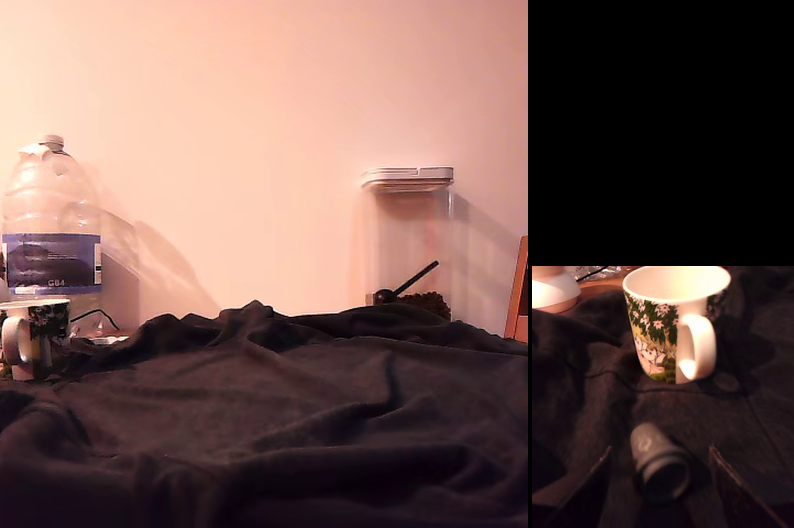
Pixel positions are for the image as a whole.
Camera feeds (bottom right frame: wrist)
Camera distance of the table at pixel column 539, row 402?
0.177 m.
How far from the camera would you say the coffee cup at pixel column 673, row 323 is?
0.175 m.
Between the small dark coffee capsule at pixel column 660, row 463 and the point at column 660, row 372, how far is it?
0.101 m.
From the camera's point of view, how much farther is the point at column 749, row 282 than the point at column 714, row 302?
0.152 m.
